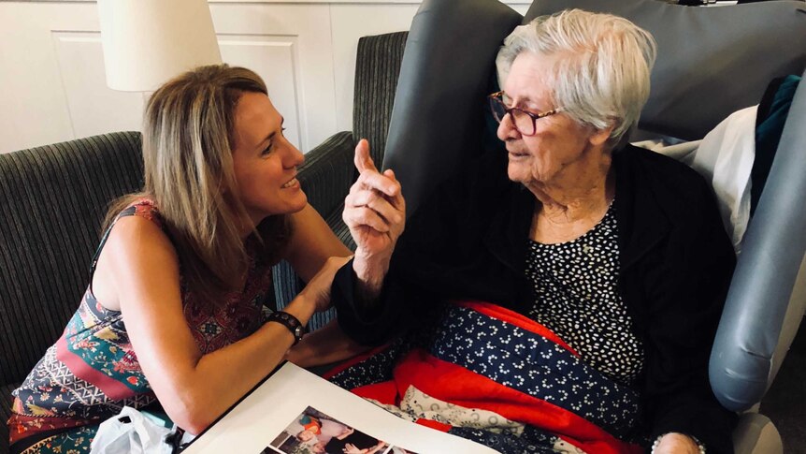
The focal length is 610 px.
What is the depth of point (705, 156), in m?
1.03
